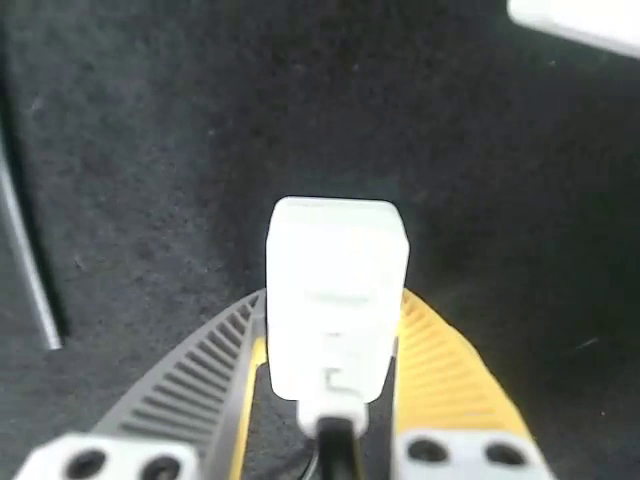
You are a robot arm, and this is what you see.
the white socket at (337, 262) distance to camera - 9.5 centimeters
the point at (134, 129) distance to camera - 9.7 centimeters
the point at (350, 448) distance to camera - 8.3 centimeters
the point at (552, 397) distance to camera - 13.8 centimeters
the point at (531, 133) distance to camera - 9.8 centimeters
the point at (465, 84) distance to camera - 9.3 centimeters
